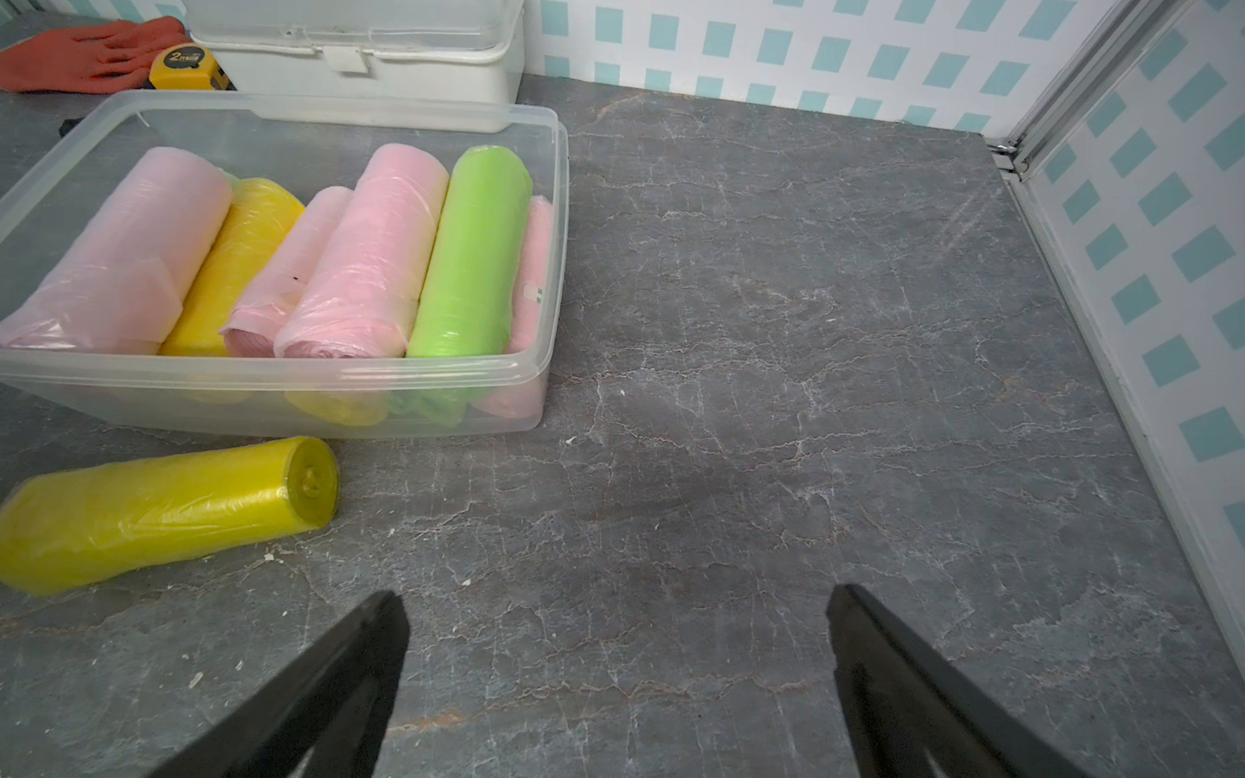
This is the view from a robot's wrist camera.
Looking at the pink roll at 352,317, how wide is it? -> roughly 5.5 centimeters
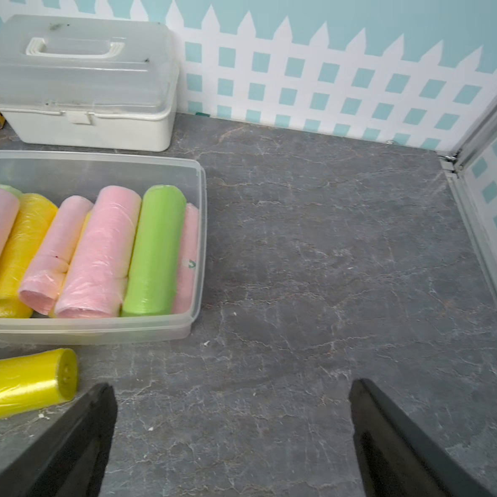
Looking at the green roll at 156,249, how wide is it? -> roughly 4.7 centimeters
